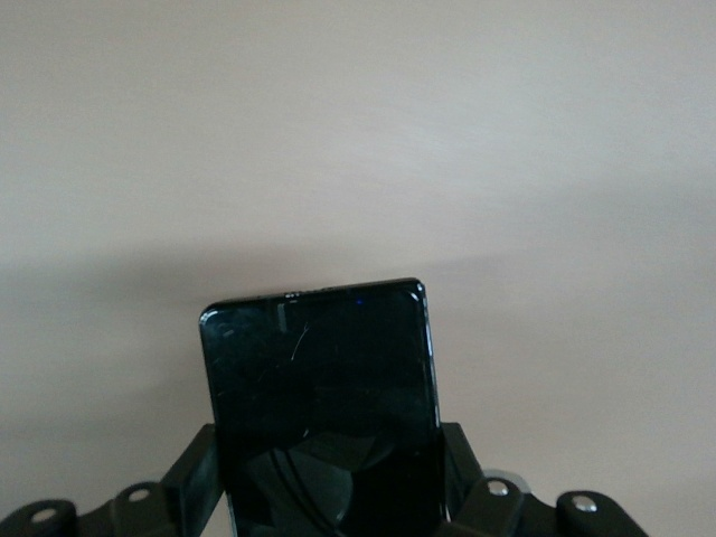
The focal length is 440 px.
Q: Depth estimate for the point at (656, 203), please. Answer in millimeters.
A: 253 mm
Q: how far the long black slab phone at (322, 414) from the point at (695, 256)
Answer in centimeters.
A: 25.5 cm
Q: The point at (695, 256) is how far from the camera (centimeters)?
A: 26.2 cm
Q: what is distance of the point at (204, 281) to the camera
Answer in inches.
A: 8.9 in
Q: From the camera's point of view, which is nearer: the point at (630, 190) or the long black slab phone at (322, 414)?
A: the long black slab phone at (322, 414)
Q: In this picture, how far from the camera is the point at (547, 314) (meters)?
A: 0.254 m
